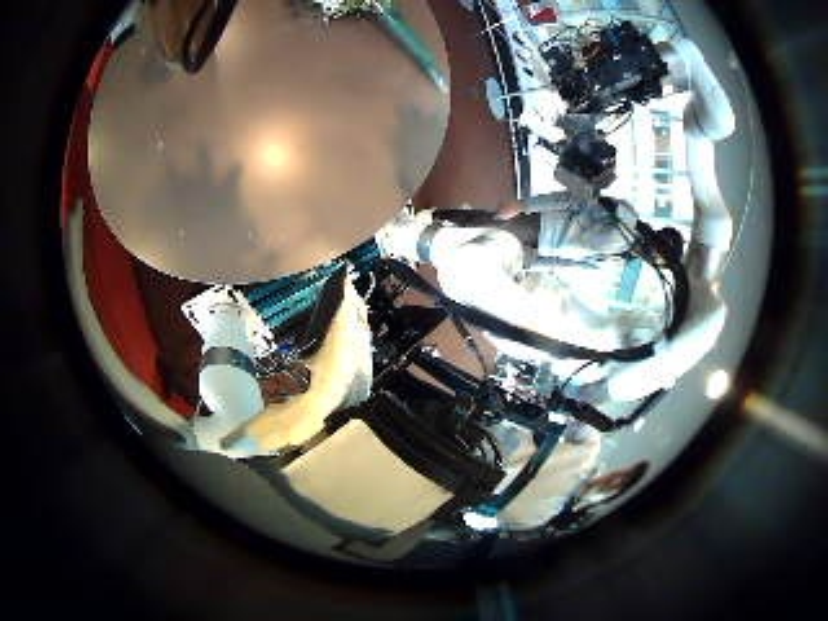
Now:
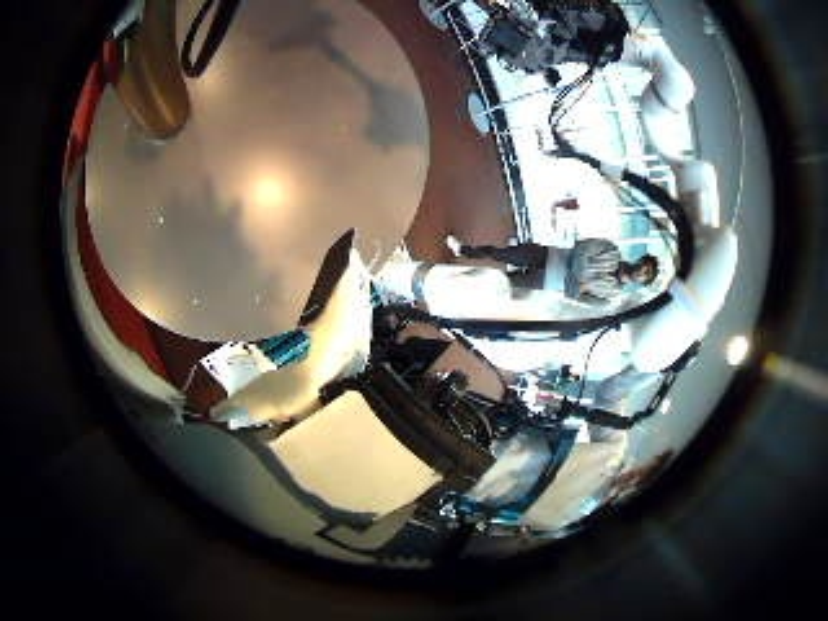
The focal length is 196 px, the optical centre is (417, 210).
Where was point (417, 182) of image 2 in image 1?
[434, 142]
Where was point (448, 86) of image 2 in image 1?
[468, 65]
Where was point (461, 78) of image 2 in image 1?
[482, 59]
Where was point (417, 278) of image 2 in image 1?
[424, 239]
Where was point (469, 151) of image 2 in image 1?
[480, 132]
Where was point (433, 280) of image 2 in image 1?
[442, 240]
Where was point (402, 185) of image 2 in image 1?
[418, 141]
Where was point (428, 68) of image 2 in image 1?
[449, 45]
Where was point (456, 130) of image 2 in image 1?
[471, 111]
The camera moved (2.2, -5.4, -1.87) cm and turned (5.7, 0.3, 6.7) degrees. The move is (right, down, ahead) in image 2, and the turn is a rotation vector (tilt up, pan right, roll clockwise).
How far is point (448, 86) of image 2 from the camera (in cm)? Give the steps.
In image 1: (468, 65)
Lens distortion: too large to triangulate
Depth by eye ~ 214.8 cm
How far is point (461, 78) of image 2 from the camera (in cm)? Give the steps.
In image 1: (482, 59)
Lens distortion: too large to triangulate
Depth by eye ~ 241.7 cm
